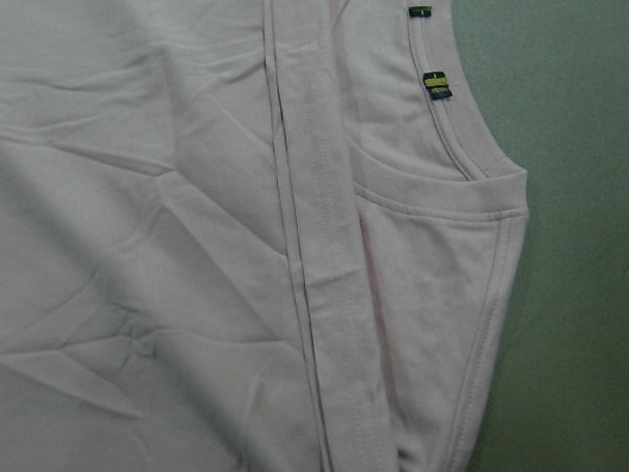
- Guess how far the spot at pixel 266,109 is from the lens. (Unit: centimetres) Return JSON.
- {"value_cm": 25.9}
- I want to know how far the spot at pixel 618,125 is from the camera. (Unit: centimetres) Return JSON.
- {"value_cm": 23.9}
- The spot at pixel 521,301 from the spot at pixel 376,441, distance (centimetres)? Return JSON.
- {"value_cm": 8.9}
- Guess how far the spot at pixel 376,441 is from the lens. (Unit: centimetres) Return JSON.
- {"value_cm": 20.1}
- I'm wondering how far the spot at pixel 609,128 is from the spot at pixel 618,125. (Unit: centimetres) Return JSON.
- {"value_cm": 0.5}
- Compare the spot at pixel 432,461 with the spot at pixel 609,128: which one is closer to the camera? Return JSON.
- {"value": "spot at pixel 432,461"}
